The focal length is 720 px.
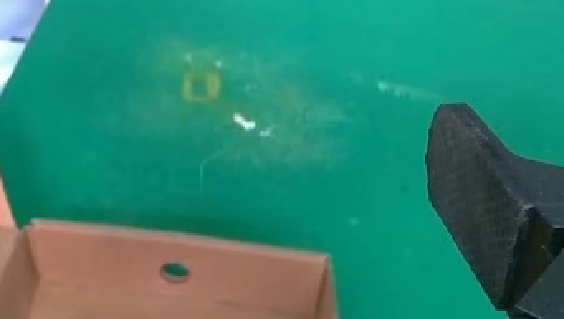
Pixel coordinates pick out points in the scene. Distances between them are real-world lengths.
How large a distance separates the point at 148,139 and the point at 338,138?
146 mm

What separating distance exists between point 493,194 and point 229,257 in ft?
0.969

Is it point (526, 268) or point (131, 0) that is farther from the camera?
point (131, 0)

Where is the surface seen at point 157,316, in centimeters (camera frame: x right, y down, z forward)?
(-7.5, 9.2, 43.1)

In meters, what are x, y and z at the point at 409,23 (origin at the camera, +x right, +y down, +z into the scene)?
(0.115, -0.128, 0.693)

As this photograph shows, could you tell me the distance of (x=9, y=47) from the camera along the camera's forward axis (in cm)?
77.3

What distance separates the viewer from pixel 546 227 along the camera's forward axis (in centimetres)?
12.2

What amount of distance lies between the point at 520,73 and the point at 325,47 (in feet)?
0.542

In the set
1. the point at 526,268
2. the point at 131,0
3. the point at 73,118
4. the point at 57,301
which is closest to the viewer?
the point at 526,268

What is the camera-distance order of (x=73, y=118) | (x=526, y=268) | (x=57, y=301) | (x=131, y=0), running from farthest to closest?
(x=131, y=0)
(x=73, y=118)
(x=57, y=301)
(x=526, y=268)

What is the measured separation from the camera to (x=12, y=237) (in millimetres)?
394

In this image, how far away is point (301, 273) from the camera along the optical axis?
1.392ft

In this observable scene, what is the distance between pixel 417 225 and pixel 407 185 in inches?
1.43

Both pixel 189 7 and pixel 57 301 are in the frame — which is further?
pixel 189 7

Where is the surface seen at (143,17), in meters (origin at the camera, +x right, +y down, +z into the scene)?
(-0.128, -0.131, 0.648)

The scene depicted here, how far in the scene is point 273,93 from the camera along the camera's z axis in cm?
59.6

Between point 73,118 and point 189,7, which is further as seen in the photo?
point 189,7

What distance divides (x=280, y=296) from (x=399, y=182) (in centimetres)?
15.2

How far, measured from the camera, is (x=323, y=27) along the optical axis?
67.1 cm

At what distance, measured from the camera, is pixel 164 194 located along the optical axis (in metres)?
0.504

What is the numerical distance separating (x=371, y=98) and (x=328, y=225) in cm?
14.4

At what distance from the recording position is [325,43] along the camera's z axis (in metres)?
0.654

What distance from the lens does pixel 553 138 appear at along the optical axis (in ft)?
1.974
